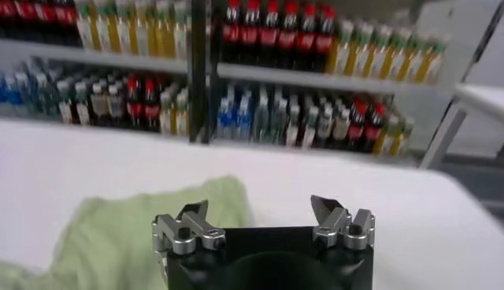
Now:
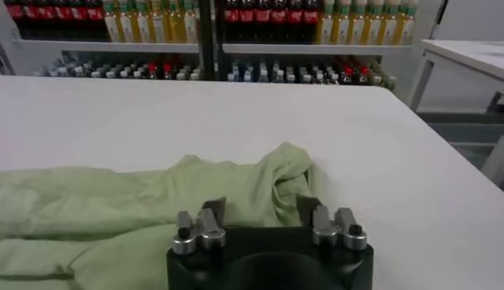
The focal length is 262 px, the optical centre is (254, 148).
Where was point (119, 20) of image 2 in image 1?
[94, 26]
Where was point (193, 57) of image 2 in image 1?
[181, 75]
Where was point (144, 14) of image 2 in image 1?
[126, 22]
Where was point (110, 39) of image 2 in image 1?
[83, 47]
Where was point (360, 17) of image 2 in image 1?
[381, 50]
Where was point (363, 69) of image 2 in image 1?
[379, 108]
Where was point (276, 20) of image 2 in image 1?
[284, 43]
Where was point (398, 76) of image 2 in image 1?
[417, 119]
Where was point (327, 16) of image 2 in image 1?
[344, 46]
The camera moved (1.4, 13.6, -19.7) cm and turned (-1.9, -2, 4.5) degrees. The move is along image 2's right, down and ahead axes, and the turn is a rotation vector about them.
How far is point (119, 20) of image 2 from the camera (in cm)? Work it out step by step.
Same point in image 1: (94, 26)
Lens distortion: small
Without the rotation = (94, 26) rotated by (1.9, 2, -4.5) degrees = (95, 31)
Disparity in x = 95 − 119 = -24 px
Pixels from centre = 95 − 254 = -159 px
Depth = (focal length × move right − pixels from centre × move ahead) ÷ disparity = (262 × 1.4 − (-159) × (-19.7)) ÷ (-24) = (366.8 − 3132.3) ÷ (-24) = -2765.5 ÷ (-24) = 115.2 cm
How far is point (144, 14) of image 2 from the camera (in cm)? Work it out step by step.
Same point in image 1: (126, 22)
Lens distortion: small
Without the rotation = (126, 22) rotated by (1.9, 2, -4.5) degrees = (125, 24)
Disparity in x = 125 − 144 = -19 px
Pixels from centre = 125 − 254 = -129 px
Depth = (focal length × move right − pixels from centre × move ahead) ÷ disparity = (262 × 1.4 − (-129) × (-19.7)) ÷ (-19) = (366.8 − 2541.3) ÷ (-19) = -2174.5 ÷ (-19) = 114.4 cm
